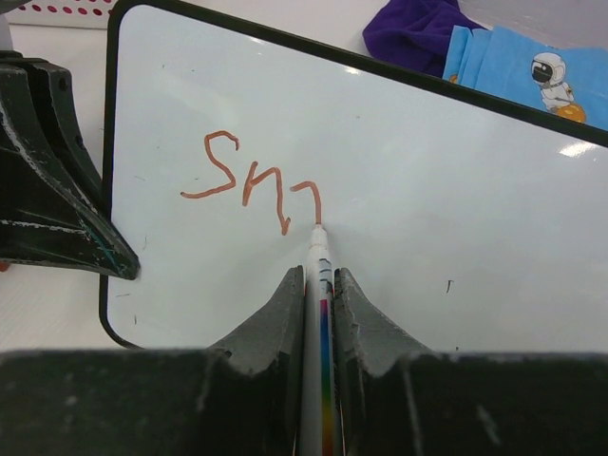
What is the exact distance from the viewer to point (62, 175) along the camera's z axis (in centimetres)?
22.6

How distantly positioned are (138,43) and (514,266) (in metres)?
0.193

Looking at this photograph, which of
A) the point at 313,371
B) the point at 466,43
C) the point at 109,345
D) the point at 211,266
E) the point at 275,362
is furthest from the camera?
the point at 466,43

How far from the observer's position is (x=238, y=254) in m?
0.214

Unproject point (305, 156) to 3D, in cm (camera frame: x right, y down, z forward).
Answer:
(0.1, -3.2, 18.5)

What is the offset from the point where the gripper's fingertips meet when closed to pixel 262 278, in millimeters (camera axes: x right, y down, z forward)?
(-27, 9, 67)

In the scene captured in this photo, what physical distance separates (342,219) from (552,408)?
16.1 centimetres

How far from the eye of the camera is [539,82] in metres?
0.396

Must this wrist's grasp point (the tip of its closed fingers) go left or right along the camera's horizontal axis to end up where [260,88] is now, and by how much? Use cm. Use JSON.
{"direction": "left", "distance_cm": 2.5}

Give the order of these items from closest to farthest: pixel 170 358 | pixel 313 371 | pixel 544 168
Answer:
pixel 170 358 → pixel 313 371 → pixel 544 168

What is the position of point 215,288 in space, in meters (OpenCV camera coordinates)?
(-0.048, 0.033, 0.226)

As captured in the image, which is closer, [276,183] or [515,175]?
[515,175]

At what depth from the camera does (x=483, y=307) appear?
179 millimetres

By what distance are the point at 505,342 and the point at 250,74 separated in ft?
0.543

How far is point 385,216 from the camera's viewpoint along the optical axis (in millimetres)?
182

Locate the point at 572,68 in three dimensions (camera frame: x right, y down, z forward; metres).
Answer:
(0.271, -0.161, 0.398)

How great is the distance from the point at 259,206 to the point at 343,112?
0.199ft

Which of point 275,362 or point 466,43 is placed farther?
point 466,43

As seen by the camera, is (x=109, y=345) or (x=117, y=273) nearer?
(x=117, y=273)

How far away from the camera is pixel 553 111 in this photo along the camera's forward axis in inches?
14.96

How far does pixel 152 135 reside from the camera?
0.202 metres

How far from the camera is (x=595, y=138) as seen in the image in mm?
151

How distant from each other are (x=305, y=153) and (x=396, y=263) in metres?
0.065

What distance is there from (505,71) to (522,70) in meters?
0.019

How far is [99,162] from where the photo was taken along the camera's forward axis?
366mm

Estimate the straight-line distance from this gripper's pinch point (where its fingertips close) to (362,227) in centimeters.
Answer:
4.7

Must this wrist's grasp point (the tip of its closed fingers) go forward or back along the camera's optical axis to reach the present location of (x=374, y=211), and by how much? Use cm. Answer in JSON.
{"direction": "forward", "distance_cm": 3.4}
